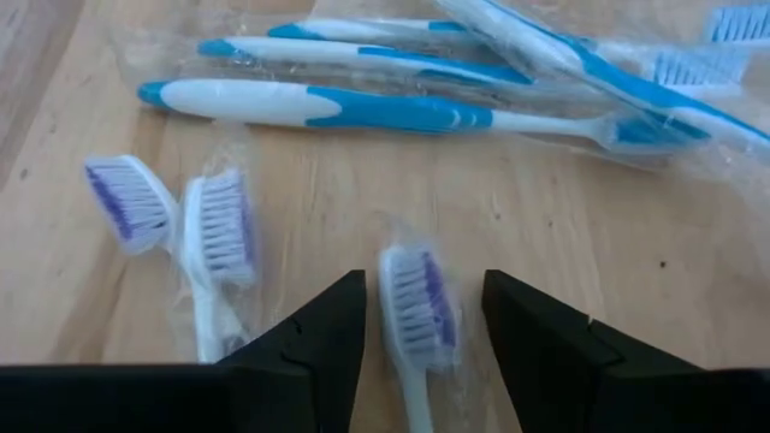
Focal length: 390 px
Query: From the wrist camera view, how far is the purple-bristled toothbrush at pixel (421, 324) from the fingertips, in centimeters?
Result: roughly 1.3 centimeters
